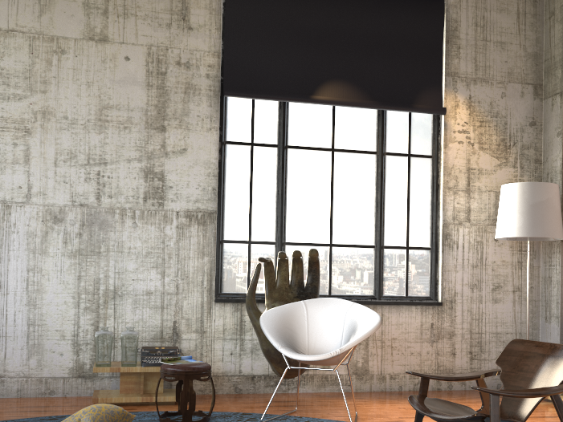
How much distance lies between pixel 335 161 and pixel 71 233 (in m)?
2.85

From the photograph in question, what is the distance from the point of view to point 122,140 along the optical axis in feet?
23.6

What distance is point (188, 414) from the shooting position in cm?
561

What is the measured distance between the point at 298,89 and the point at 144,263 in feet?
7.96

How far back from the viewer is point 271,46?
300 inches

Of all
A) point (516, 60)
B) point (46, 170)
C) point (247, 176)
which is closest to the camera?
point (46, 170)

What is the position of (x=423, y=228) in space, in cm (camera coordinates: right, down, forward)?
(159, 19, 794)

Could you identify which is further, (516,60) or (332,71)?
(516,60)

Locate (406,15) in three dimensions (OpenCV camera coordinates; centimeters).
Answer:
(138, -214, 795)

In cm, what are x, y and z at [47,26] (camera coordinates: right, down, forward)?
(-227, -179, 714)

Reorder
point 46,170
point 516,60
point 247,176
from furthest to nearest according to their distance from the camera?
point 516,60 > point 247,176 > point 46,170

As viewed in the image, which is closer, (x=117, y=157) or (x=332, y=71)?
(x=117, y=157)

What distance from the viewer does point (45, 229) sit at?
696cm

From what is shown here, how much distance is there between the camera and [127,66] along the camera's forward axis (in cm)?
727

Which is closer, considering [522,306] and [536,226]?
[536,226]

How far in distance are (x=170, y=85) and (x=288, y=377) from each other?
3174mm

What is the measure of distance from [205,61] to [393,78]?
2058 mm

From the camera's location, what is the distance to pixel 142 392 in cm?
658

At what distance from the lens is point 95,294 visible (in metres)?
7.00

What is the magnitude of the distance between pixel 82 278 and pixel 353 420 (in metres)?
2.99

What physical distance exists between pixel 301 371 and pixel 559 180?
11.8 ft

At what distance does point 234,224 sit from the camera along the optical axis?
7474 millimetres

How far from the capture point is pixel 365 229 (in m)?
7.78
